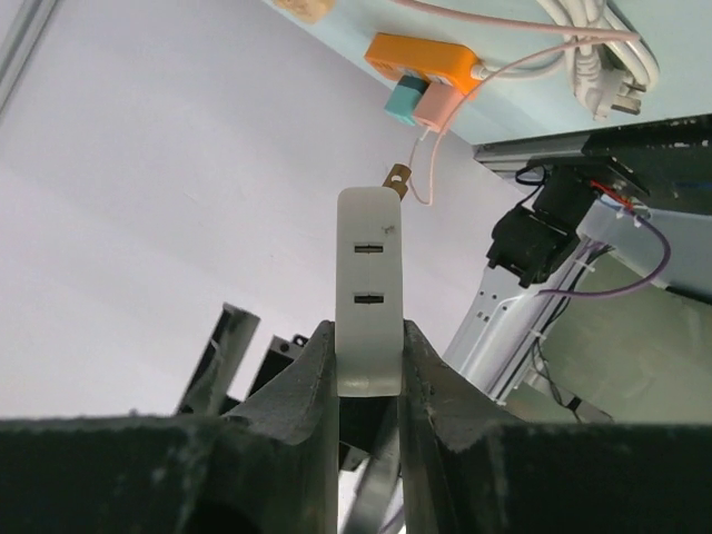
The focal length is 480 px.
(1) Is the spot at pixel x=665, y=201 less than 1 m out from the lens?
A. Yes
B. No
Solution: A.
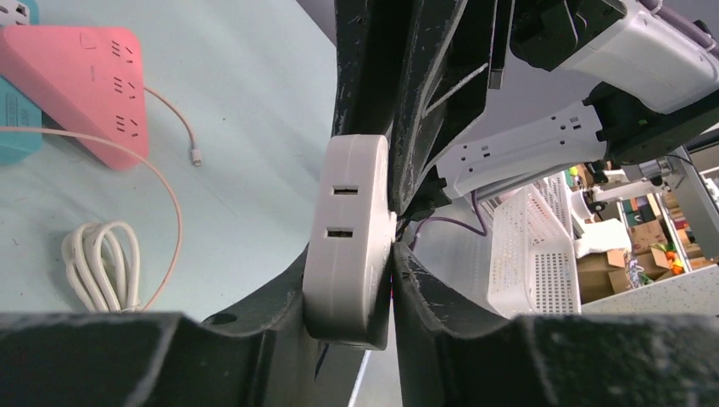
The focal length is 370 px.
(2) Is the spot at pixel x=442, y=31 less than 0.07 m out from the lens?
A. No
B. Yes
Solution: A.
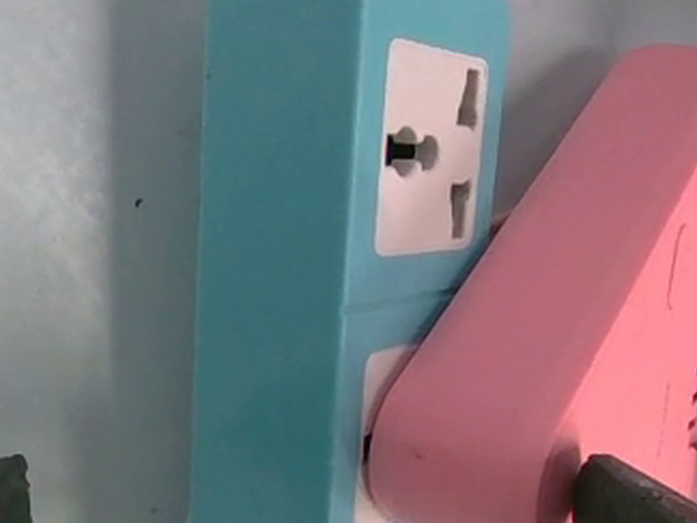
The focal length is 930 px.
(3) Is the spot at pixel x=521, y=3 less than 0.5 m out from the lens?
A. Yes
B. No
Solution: A.
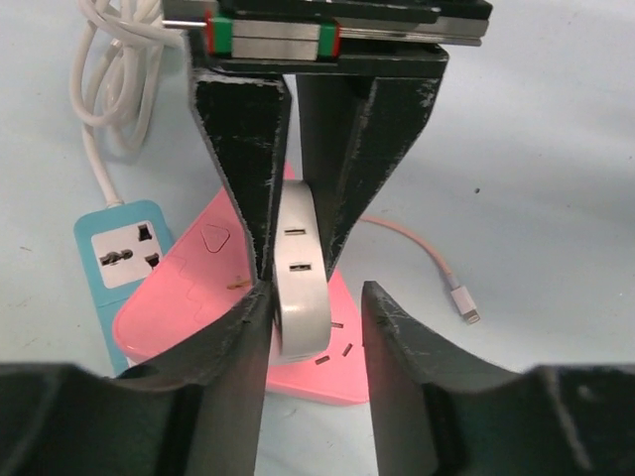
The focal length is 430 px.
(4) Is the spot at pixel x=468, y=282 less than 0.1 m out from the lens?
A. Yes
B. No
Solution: B.
